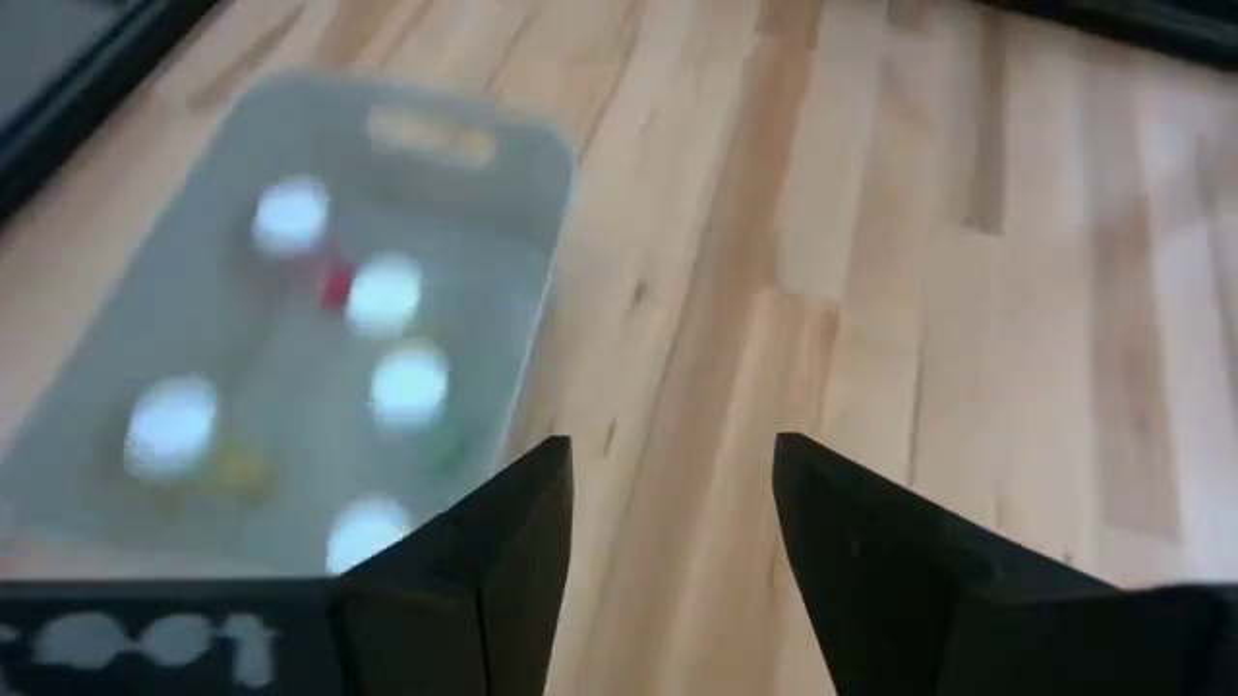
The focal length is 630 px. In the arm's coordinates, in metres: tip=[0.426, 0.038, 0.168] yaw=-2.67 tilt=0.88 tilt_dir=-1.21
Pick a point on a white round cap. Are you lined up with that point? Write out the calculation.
White round cap: pixel (383, 292)
Where the gripper would land if lowered vertically: (600, 608)
Error right in the image ≈ -0.090 m
Error up in the image ≈ 0.101 m
Image right, in the arm's axes = (cos(yaw), sin(yaw)) = (cos(-2.67), sin(-2.67)) = (-0.891, -0.454)
Image up, in the arm's axes = (-sin(yaw), cos(yaw)) = (0.454, -0.891)
Move = error right · image right + error up · image up = -0.090 · (-0.891, -0.454) + 0.101 · (0.454, -0.891) = (0.126, -0.049) m
New position = tip + move = (0.426, 0.038) + (0.126, -0.049) = (0.552, -0.011) m
Distance to move = √(0.126² + (-0.049)²) = 0.135 m
Lined up (within 0.02 m)? 0.135 ≥ 0.02, so no
